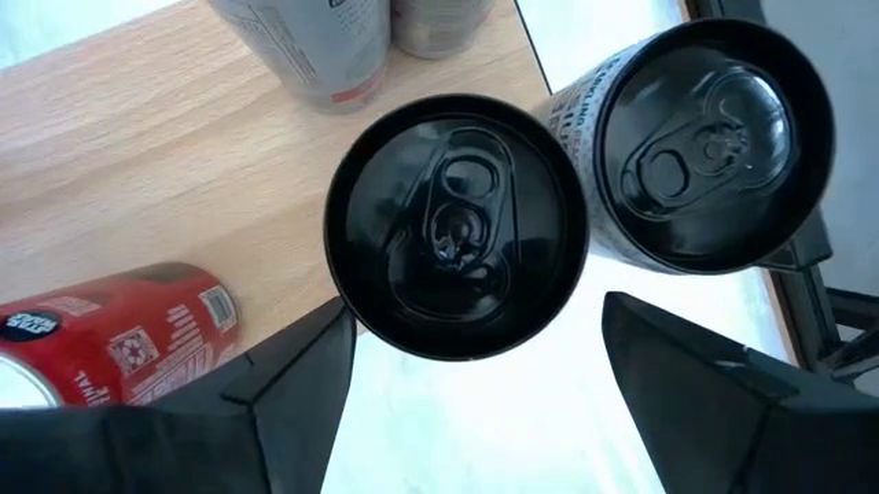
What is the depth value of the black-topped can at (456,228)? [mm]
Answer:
89 millimeters
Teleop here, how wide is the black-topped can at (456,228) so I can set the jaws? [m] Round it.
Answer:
0.05 meters
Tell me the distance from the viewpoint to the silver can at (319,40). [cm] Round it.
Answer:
13 centimeters
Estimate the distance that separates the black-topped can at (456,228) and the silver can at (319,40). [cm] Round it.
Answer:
8 centimeters
